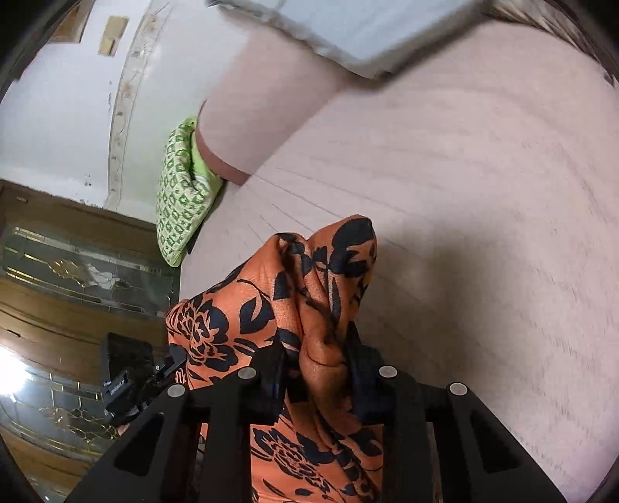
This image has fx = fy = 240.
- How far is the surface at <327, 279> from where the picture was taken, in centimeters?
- That's 9.9 cm.
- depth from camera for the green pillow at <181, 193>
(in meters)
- Maybe 0.628 m.
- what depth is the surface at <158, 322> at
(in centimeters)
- I'd say 109.9 cm.
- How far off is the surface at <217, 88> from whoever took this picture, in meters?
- Around 0.451 m.
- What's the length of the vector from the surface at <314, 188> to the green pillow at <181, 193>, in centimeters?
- Straight line: 50.7 cm.
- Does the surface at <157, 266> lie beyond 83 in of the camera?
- No.
